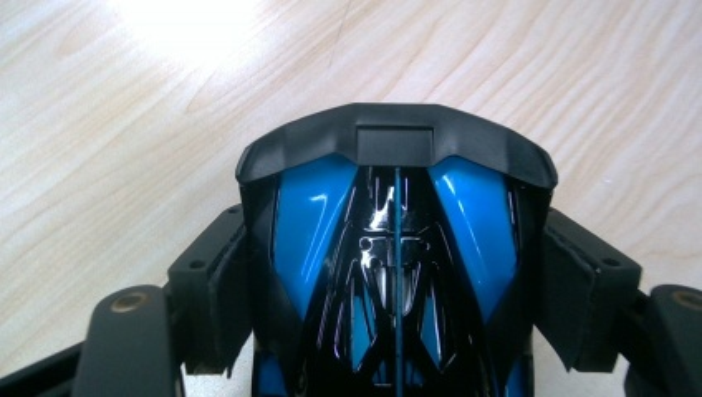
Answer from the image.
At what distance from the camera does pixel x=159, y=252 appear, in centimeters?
12.7
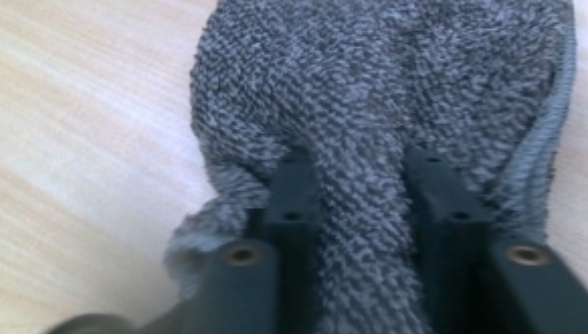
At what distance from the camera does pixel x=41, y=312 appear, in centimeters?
11.5
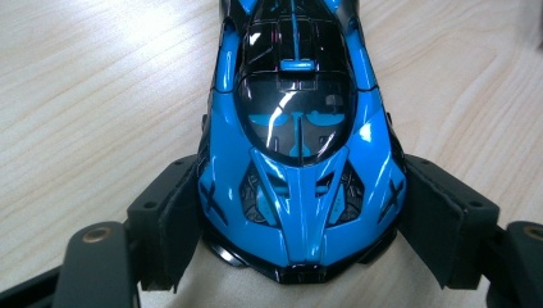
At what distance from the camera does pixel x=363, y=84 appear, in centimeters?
9.2
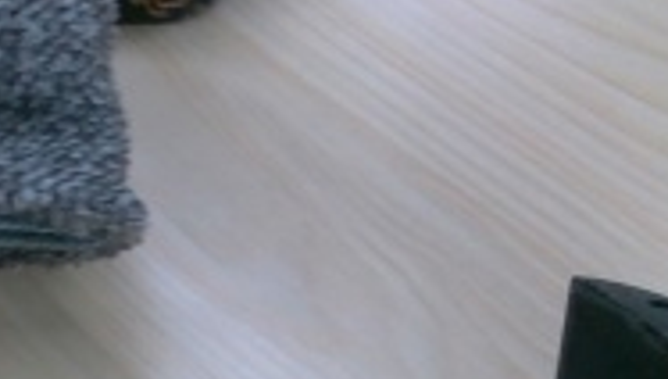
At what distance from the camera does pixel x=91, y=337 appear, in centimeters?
16.5
